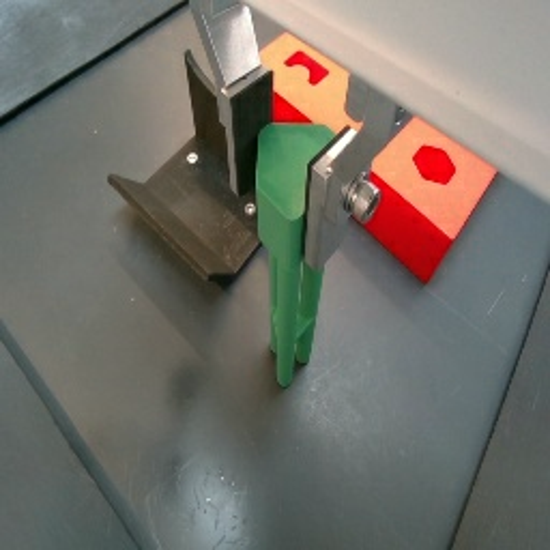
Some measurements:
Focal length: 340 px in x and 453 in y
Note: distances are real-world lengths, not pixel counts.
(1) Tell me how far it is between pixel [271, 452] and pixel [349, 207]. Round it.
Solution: ~0.16 metres
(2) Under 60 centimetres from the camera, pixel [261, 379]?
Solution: yes
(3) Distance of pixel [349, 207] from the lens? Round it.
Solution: ~0.12 metres
